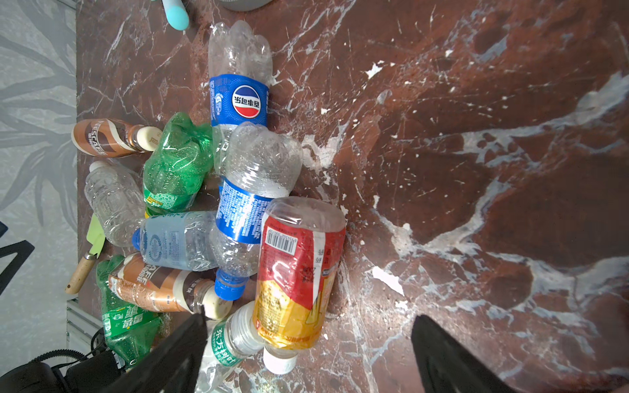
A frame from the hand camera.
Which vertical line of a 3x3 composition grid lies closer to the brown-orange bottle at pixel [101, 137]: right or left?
left

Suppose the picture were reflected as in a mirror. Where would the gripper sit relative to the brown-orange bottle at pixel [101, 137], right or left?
left

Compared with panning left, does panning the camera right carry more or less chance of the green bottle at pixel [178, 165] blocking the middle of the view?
less

